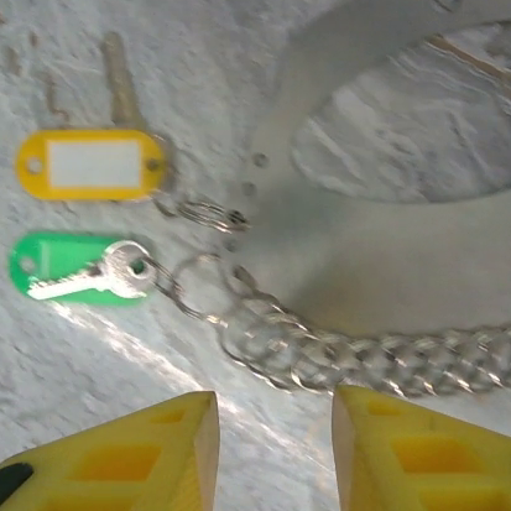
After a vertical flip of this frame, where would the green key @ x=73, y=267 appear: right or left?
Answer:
Left.
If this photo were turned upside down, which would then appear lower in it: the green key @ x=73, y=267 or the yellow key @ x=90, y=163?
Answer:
The yellow key.
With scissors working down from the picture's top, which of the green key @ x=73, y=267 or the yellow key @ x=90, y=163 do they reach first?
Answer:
The yellow key.
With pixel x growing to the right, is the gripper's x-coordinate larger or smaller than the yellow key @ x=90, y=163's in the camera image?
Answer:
Larger.
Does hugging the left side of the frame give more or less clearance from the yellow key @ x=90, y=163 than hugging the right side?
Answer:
Less.
